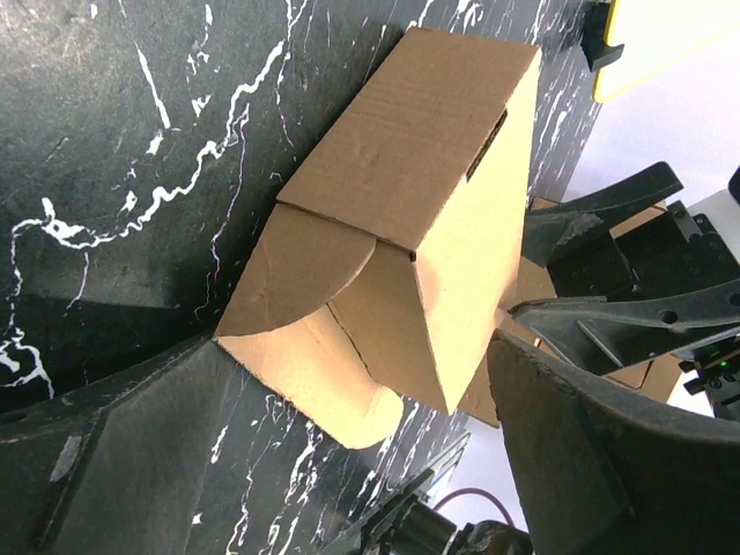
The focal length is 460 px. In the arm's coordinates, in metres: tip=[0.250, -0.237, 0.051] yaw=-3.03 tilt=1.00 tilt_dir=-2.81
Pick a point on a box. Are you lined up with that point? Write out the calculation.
Box: pixel (374, 295)
Where the gripper would land if lowered straight down: (271, 296)
Gap right in the image ≈ 0.015 m
Gap up in the image ≈ 0.006 m
Image right, in the arm's axes = (cos(yaw), sin(yaw)) = (cos(-3.03), sin(-3.03)) = (-0.994, -0.111)
Image up, in the arm's axes = (-sin(yaw), cos(yaw)) = (0.111, -0.994)
Move = gap right · image right + gap up · image up = 0.015 · (-0.994, -0.111) + 0.006 · (0.111, -0.994) = (-0.014, -0.008) m
Target = tip + move = (0.250, -0.237) + (-0.014, -0.008) = (0.236, -0.245) m
Distance to move = √((-0.014)² + (-0.008)²) = 0.016 m
Lined up (within 0.02 m)? 0.016 < 0.02, so yes
